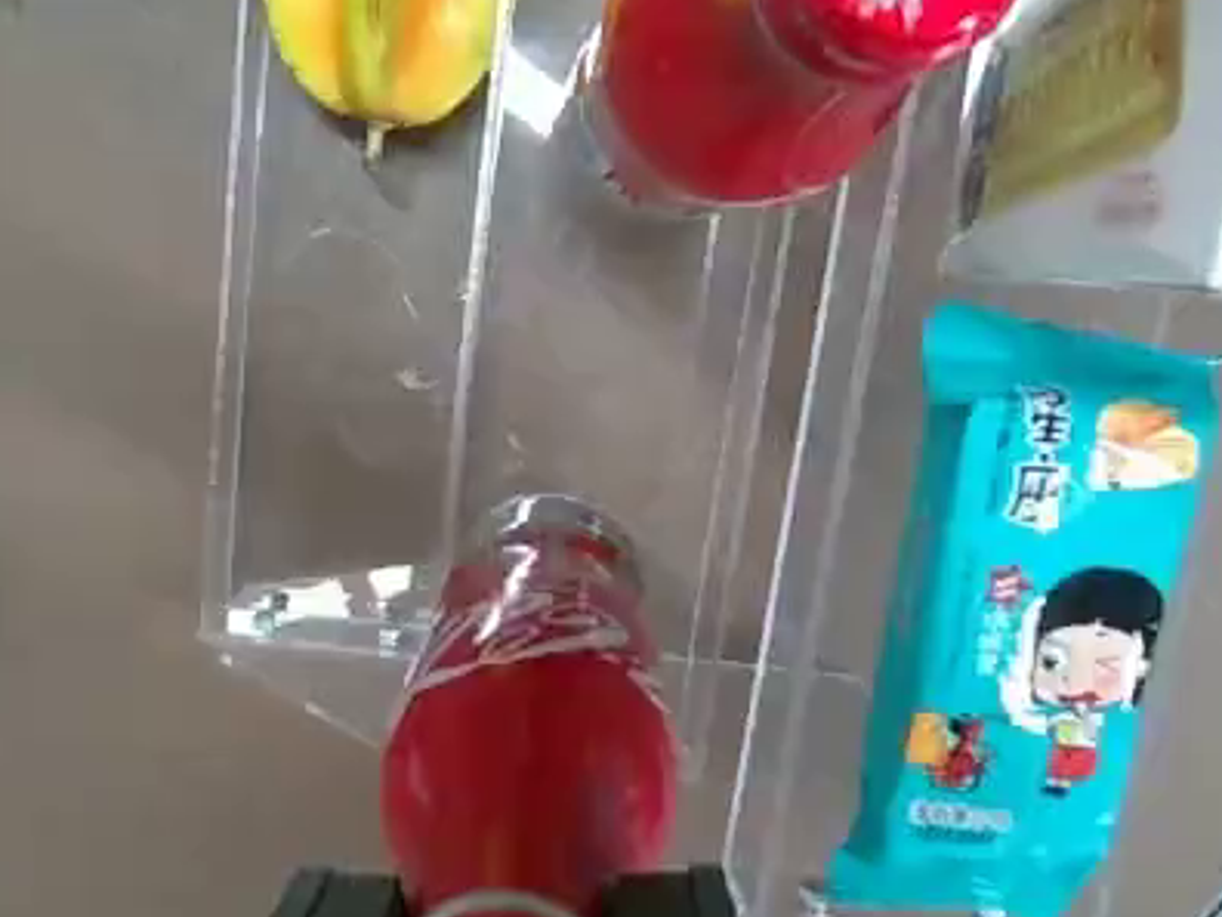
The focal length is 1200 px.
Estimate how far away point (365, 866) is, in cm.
42.7
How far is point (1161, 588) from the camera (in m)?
0.224
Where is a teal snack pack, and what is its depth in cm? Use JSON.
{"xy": [1066, 449], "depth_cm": 21.4}
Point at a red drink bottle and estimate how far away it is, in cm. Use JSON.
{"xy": [779, 7], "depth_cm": 13.1}
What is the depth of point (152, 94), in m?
0.361
